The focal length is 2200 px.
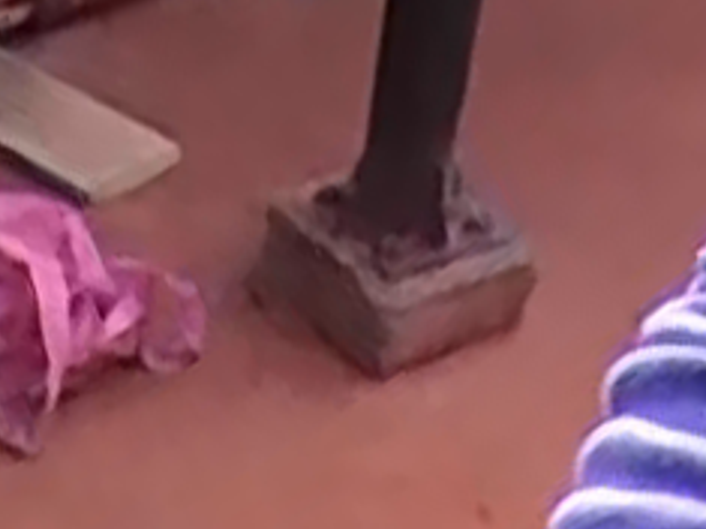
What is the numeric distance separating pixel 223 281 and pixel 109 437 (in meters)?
0.212

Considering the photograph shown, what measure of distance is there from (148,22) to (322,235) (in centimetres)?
43.2

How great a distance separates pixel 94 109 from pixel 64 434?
412 mm

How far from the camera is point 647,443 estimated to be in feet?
1.358

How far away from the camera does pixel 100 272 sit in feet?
6.298

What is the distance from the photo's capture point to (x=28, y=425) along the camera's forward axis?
1861 mm

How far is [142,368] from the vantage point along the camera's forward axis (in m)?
1.952

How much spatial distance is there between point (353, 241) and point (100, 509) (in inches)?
13.17

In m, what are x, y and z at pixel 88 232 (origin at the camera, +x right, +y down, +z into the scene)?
(-0.232, -0.028, 1.939)

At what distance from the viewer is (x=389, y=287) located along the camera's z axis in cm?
196.2

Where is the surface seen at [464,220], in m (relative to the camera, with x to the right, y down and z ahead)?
(0.099, -0.039, 2.029)

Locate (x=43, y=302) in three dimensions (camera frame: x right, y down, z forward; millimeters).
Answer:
(-263, 32, 1868)

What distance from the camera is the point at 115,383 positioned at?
6.327 feet

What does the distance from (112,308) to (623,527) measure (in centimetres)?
154.5

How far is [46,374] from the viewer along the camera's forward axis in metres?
1.875

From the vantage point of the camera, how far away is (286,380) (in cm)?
201.6

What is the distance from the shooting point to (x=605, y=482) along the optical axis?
416 millimetres
